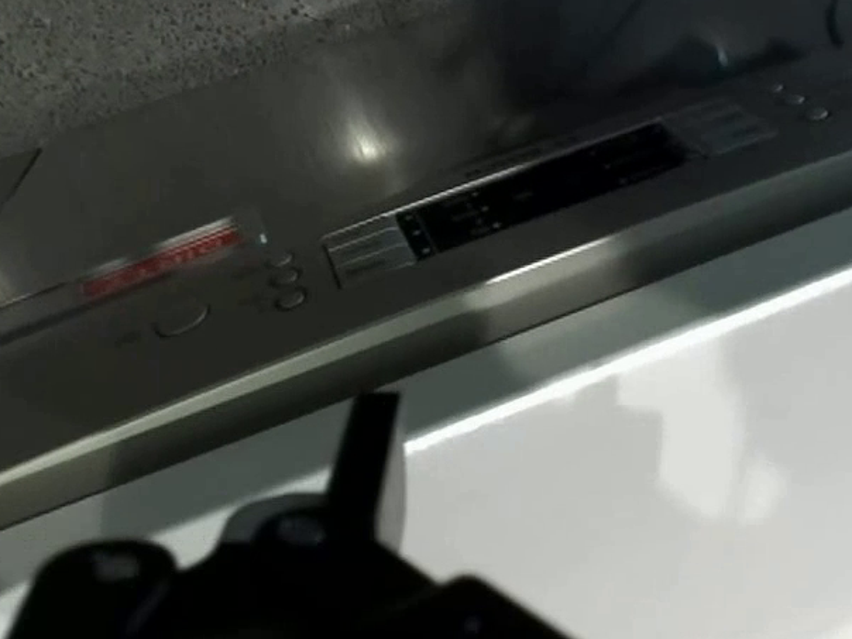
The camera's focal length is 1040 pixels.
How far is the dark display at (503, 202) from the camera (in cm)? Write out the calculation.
Real size ≈ 11.6 cm
Edge pixels: (406, 237), (678, 141)
Size in the image = sqrt((678 - 406)^2 + (237 - 141)^2) = 288 px
Distance = focal length * real size / size in the image = 1040 * 11.6 / 288 = 41.9 cm
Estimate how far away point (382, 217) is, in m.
0.42
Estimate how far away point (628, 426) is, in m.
0.34
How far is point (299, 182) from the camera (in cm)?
57.2
